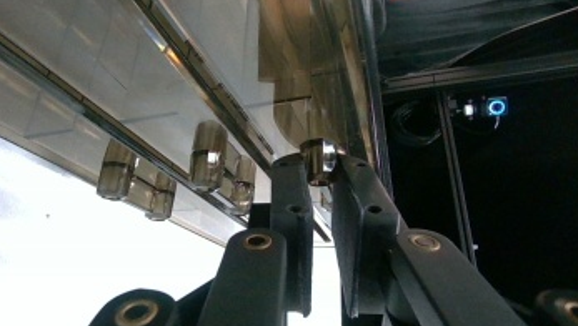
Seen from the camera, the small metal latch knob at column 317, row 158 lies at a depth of 0.10 metres.
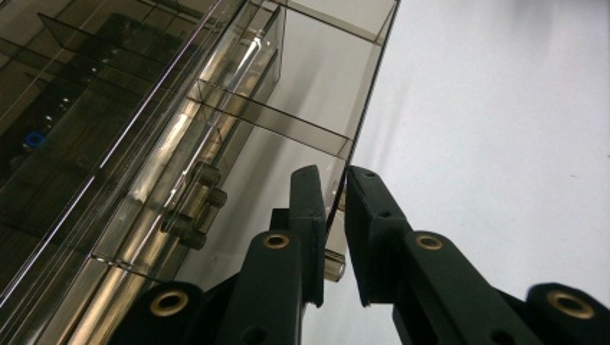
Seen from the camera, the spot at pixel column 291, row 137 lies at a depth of 0.22 metres.
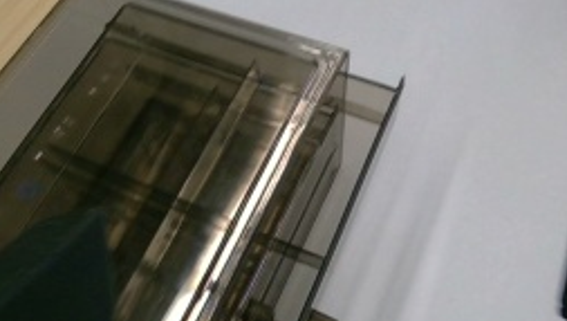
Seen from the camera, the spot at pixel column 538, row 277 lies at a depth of 0.26 metres.
